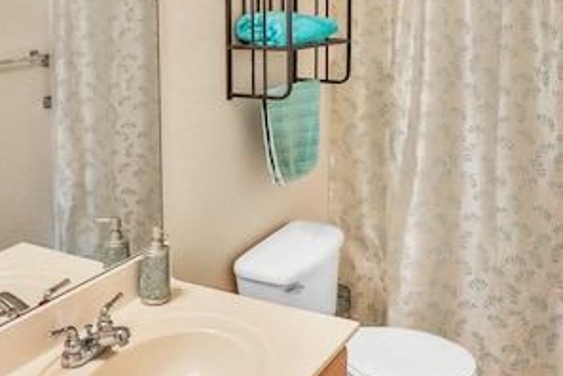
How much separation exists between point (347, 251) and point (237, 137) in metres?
0.96

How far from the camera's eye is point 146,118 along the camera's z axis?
5.96 ft

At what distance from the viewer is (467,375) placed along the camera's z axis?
224 cm

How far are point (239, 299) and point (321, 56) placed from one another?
1.28 meters

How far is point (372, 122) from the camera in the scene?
2.91 m

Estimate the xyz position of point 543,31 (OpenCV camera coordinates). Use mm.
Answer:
(843, -508, 2644)

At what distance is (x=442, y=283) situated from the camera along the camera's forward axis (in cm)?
288

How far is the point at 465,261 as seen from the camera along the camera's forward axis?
112 inches

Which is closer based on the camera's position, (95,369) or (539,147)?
(95,369)

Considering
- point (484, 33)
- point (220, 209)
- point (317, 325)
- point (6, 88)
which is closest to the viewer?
point (6, 88)

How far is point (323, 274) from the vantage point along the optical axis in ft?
7.82

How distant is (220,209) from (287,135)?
0.31 m

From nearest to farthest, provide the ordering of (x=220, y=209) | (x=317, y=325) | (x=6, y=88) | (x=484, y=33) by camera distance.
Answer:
(x=6, y=88) < (x=317, y=325) < (x=220, y=209) < (x=484, y=33)

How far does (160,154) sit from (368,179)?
1229 mm

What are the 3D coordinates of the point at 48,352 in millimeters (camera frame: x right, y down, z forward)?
(-465, 328, 1436)

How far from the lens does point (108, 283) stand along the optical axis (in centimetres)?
166

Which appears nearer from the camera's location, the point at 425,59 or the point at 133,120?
the point at 133,120

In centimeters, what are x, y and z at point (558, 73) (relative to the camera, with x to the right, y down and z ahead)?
(90, -37, 266)

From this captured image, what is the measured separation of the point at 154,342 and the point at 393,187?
1508mm

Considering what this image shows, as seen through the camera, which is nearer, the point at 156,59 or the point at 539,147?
the point at 156,59

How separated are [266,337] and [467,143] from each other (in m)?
1.45

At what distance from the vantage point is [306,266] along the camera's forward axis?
226 cm

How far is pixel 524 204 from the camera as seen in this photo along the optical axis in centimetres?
276
